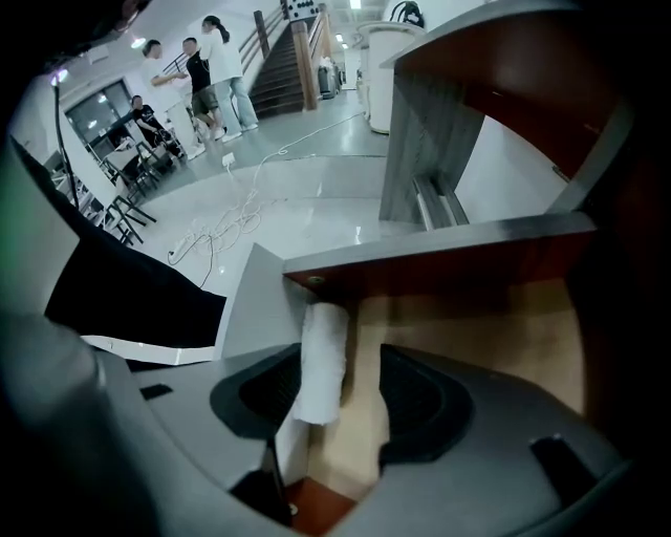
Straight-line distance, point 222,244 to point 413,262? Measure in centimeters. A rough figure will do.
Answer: Approximately 119 cm.
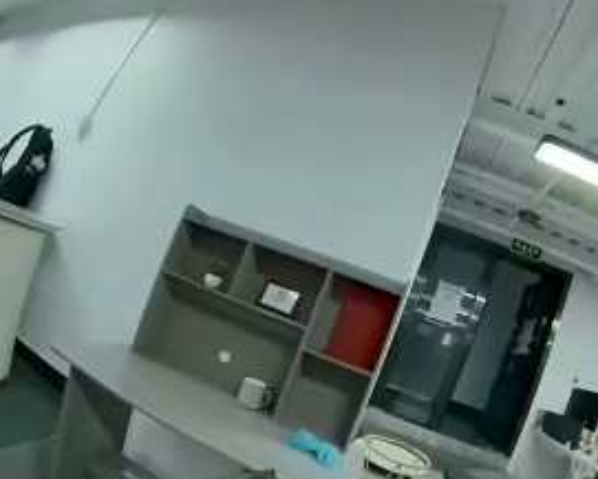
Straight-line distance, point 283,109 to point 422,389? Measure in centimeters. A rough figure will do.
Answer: Approximately 335 cm.
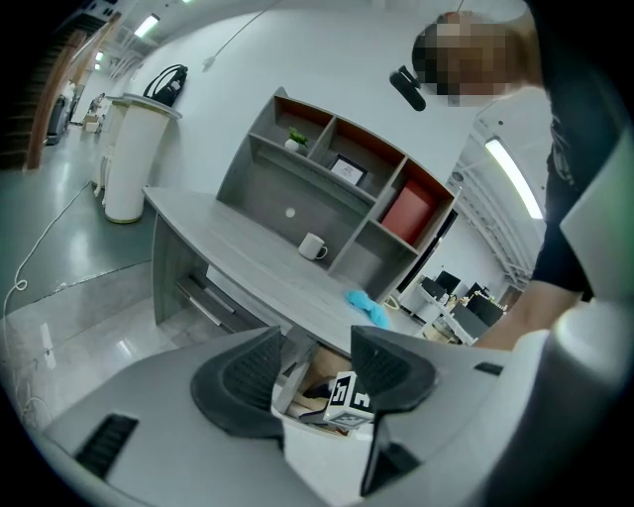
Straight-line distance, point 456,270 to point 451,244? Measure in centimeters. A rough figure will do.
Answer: Approximately 74 cm.
